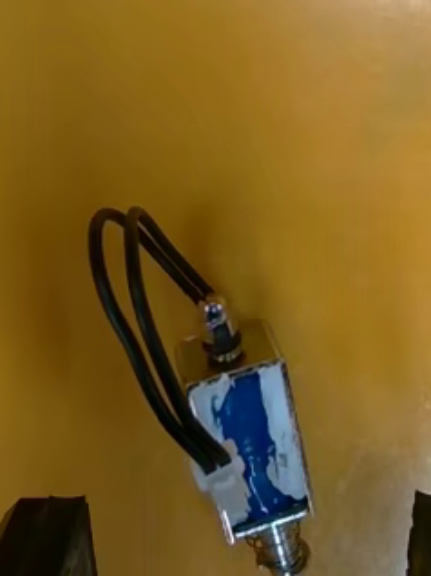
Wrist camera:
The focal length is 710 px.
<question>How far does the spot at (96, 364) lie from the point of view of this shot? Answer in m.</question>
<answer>0.123 meters</answer>
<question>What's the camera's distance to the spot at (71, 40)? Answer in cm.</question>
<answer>10.2 centimeters</answer>
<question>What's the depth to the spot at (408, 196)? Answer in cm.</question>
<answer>10.9 centimeters</answer>
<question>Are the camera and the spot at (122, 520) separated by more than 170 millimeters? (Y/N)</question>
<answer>N</answer>
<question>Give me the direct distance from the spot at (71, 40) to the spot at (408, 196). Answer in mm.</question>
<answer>57 millimeters</answer>
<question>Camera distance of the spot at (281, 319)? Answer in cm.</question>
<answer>11.9 centimeters</answer>
